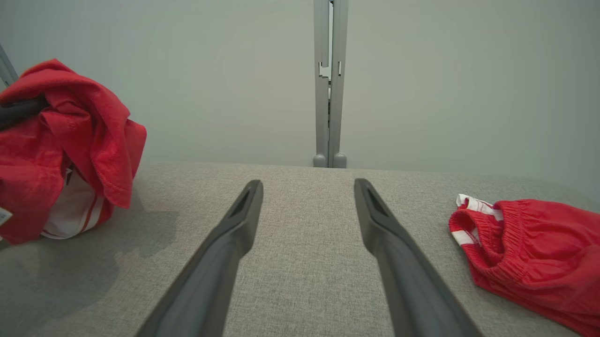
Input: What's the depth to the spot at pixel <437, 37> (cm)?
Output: 47
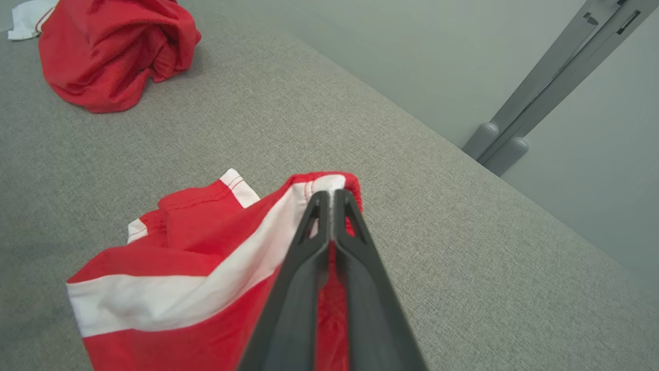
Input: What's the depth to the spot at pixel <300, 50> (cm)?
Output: 39
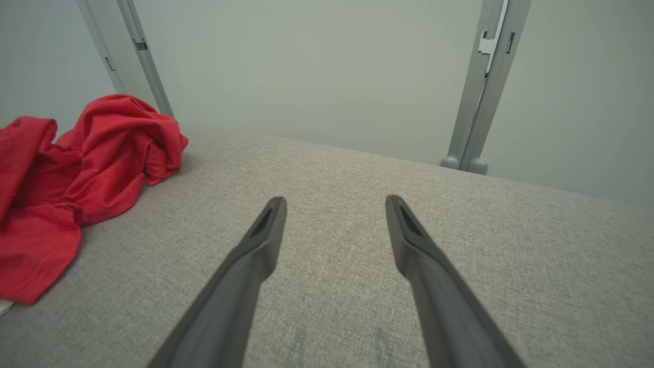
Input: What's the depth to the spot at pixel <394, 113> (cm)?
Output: 55
